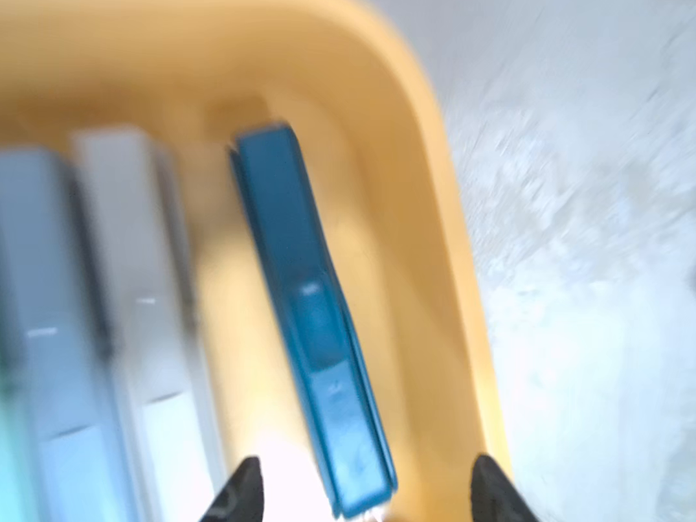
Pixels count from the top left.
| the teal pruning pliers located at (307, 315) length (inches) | 5.5 |
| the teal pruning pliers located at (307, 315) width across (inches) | 1.0 |
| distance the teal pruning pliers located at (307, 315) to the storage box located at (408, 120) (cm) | 7.4 |
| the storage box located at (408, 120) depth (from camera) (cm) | 14.0 |
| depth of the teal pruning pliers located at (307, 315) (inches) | 6.3 |
